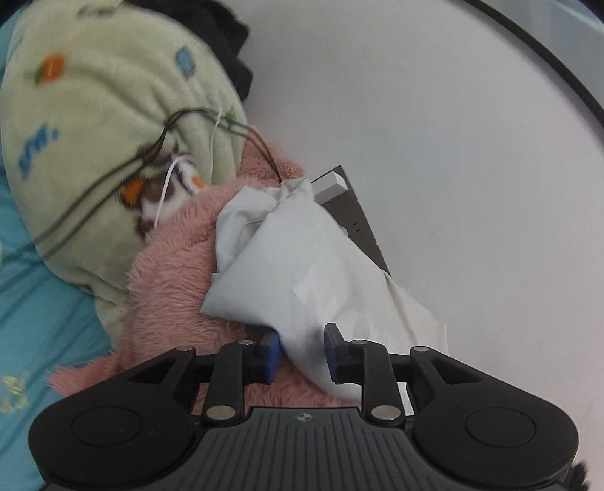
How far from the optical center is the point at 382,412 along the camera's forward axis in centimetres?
5.9

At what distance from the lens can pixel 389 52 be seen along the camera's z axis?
0.454 m

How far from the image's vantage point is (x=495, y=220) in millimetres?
337

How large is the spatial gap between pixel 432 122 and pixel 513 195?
0.183 meters

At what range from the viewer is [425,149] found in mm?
406

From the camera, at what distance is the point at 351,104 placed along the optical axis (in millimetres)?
492

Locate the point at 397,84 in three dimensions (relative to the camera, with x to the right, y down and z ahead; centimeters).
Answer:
(17.7, -33.7, 44.0)

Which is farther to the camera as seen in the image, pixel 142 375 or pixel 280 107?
pixel 280 107

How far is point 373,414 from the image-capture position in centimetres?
5.8

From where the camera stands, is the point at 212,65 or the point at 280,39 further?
the point at 280,39

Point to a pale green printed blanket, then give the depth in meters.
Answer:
[94, 132], 0.199 meters

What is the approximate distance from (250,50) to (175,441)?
0.999 metres

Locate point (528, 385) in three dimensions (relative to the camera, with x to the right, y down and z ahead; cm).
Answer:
(31.7, 17.6, 27.6)

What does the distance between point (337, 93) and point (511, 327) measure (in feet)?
1.757

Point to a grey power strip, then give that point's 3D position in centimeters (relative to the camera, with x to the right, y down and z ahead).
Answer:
[351,212], at (7.6, -8.0, 45.1)

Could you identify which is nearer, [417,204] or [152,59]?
[152,59]

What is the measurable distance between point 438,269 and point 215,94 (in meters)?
0.439

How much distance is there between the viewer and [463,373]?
0.247ft

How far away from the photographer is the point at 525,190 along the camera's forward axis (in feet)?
1.022

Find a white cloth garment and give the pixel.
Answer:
(302, 264)

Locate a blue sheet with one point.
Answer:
[38,302]

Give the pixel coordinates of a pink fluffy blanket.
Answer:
(170, 302)
